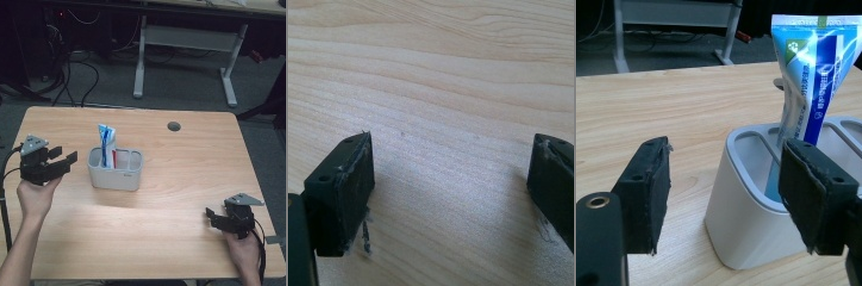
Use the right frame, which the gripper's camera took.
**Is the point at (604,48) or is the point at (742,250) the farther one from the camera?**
the point at (604,48)

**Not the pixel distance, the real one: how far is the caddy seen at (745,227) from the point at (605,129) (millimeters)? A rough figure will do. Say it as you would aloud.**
two hundred twenty-nine millimetres

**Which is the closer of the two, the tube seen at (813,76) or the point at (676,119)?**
the tube seen at (813,76)

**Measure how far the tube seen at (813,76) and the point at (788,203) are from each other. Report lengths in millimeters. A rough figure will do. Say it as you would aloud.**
ninety-six millimetres

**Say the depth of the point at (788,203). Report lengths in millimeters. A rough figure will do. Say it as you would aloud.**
ninety-six millimetres

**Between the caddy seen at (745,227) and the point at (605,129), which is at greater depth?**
the point at (605,129)

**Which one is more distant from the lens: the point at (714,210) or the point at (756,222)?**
the point at (714,210)

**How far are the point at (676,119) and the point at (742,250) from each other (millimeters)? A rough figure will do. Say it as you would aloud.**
two hundred fifteen millimetres

